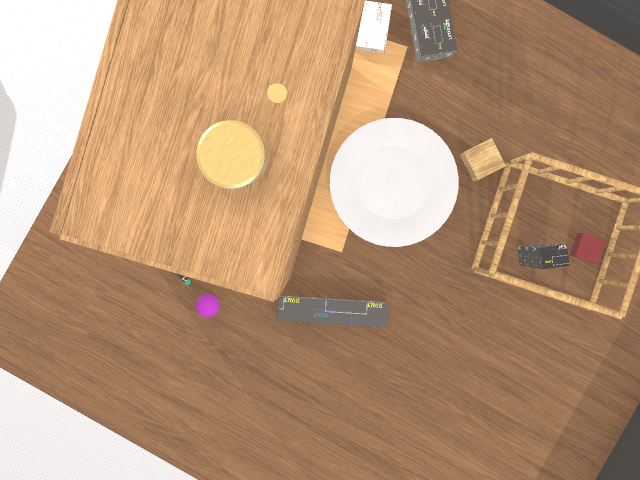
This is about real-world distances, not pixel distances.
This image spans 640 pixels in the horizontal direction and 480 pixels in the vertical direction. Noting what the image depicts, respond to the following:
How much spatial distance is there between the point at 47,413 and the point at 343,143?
3.975 feet

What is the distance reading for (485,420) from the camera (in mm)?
1863

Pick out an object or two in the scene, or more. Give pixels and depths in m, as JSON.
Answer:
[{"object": "box", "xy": [543, 255], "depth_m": 1.665}, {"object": "plate", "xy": [394, 182], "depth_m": 1.853}]

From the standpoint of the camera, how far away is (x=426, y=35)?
1782mm

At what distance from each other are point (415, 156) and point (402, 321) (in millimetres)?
302

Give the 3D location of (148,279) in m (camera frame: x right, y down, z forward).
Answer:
(-0.313, 0.072, 1.861)

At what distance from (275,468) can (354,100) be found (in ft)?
2.255

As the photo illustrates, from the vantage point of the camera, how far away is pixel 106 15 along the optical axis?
8.448 ft

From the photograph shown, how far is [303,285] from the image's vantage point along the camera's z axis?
186.1 cm

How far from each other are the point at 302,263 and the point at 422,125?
0.331 m

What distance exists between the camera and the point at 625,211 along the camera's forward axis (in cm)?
184.8

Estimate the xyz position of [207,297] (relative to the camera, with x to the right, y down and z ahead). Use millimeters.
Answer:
(-202, 103, 1826)

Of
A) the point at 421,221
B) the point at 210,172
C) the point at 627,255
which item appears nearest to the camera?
the point at 210,172

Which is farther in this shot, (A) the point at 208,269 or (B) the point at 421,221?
(B) the point at 421,221

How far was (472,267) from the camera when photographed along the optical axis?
1.850 metres

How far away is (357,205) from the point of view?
1850 millimetres

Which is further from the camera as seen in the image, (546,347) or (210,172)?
(546,347)

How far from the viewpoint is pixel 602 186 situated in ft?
6.101
